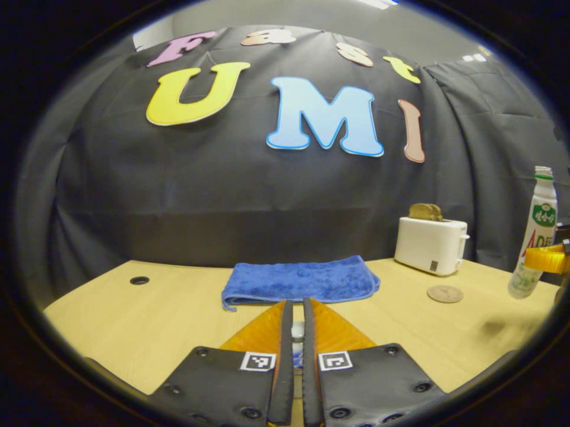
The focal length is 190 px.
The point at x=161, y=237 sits 50.0 cm from the camera.
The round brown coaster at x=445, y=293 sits 28.5 cm from the camera.
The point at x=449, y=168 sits 58.8 cm from the camera.
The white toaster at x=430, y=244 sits 42.1 cm from the camera.
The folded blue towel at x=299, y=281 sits 39.7 cm from the camera.
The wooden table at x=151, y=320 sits 23.2 cm from the camera.
